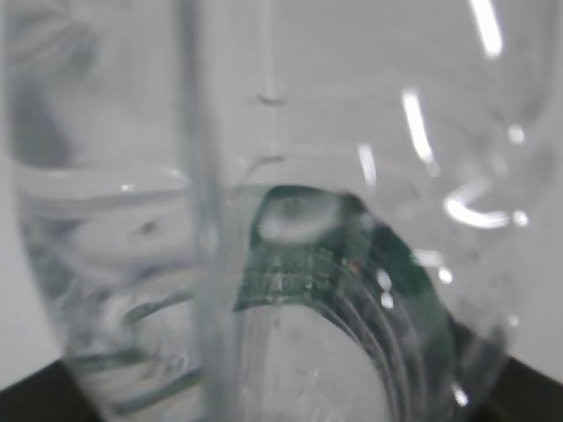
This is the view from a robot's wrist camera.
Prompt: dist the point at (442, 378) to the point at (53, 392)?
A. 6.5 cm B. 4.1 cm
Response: A. 6.5 cm

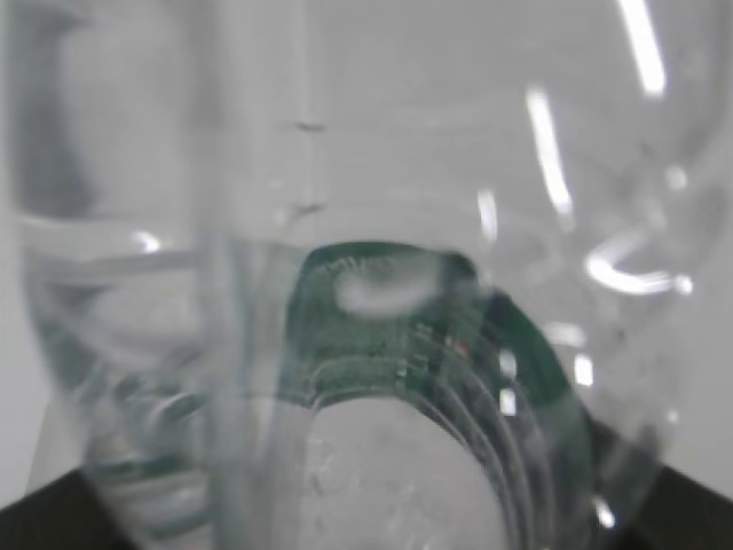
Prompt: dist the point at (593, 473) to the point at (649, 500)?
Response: 0.8 cm

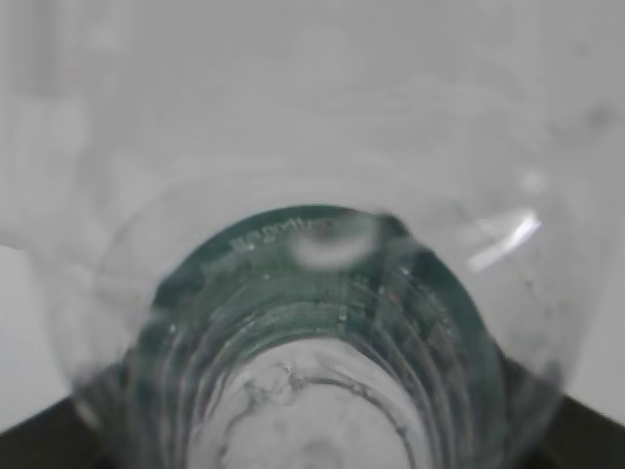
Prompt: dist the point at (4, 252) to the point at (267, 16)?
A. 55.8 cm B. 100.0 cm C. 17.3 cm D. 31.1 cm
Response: D. 31.1 cm

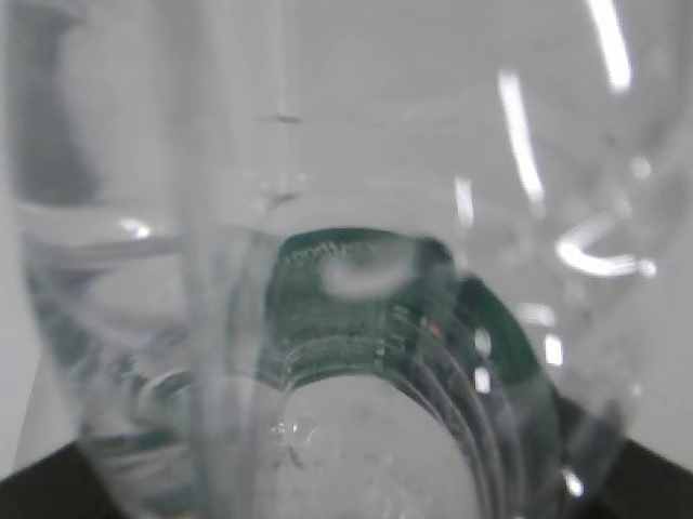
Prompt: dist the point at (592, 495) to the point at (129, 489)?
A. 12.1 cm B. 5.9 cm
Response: B. 5.9 cm

